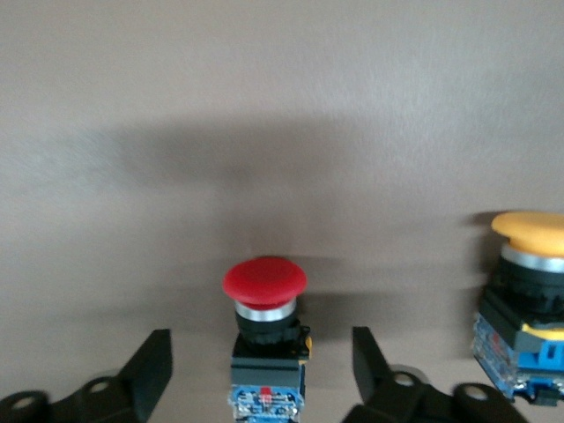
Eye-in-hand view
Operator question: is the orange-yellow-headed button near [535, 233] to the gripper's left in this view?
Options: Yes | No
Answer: No
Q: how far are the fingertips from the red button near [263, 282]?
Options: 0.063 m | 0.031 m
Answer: 0.031 m
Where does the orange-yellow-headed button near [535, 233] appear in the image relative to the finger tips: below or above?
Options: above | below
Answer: above
